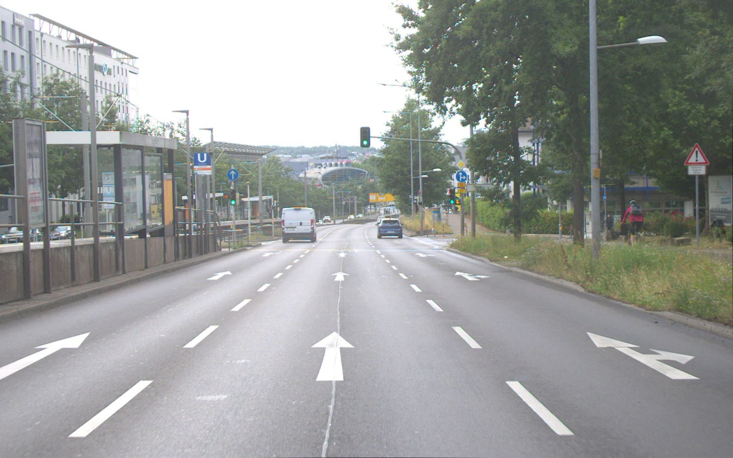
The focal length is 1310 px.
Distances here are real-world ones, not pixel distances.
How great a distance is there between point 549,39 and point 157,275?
11019mm

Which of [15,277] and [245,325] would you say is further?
[15,277]

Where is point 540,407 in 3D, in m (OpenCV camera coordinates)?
(1.41, 1.45, 10.46)

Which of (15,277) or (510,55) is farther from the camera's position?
(510,55)

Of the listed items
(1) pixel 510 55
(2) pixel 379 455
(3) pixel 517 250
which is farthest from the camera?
(3) pixel 517 250

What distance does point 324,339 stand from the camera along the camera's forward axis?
630 inches

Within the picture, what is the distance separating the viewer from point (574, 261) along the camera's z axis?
31.5 m

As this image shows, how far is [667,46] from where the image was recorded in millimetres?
33788

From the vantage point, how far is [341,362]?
1360 cm

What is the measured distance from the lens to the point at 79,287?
82.5 feet

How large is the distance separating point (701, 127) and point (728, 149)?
1.46m

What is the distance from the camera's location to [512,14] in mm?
31421

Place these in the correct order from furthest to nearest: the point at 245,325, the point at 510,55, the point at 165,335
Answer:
the point at 510,55 > the point at 245,325 > the point at 165,335

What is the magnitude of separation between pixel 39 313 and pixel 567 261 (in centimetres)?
1717

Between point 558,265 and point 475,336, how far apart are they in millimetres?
16571

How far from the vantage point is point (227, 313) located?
2026 centimetres

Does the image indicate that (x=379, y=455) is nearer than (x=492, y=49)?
Yes

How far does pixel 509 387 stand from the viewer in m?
11.6

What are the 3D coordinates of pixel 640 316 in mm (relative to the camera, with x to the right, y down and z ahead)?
(4132, 1377, 19590)

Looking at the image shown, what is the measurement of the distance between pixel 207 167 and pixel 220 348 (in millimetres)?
38817

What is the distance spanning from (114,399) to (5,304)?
9993 mm

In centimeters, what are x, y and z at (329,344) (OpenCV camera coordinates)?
(-41, 140, 1541)

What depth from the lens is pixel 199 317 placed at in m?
19.3
